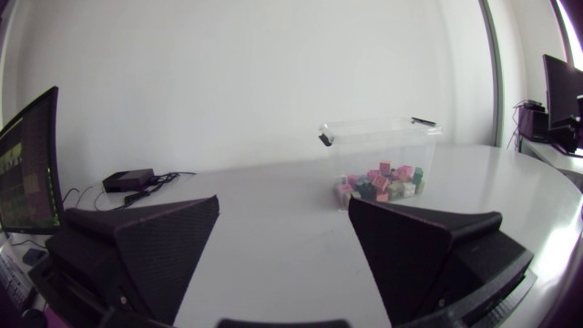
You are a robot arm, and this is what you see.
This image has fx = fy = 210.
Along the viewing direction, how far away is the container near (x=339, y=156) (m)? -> It's 0.394 m away.
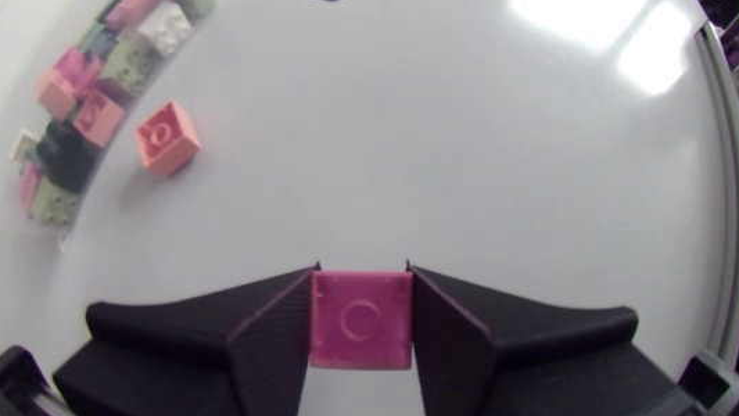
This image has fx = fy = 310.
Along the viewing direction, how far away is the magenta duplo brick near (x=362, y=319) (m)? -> It's 0.092 m away.
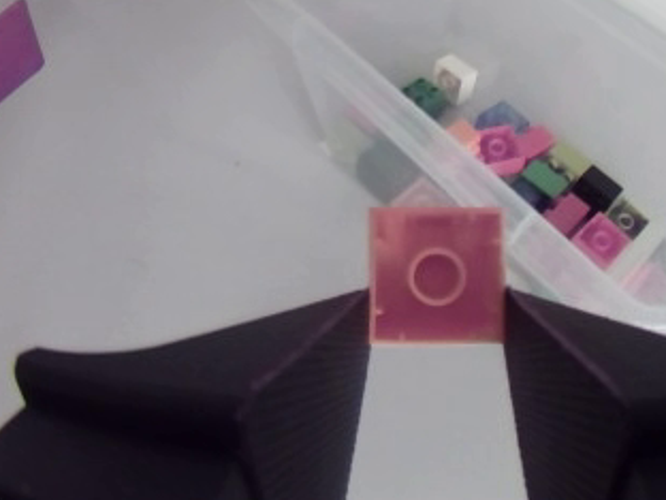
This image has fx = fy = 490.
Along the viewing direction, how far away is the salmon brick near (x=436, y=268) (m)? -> It's 0.101 m away.
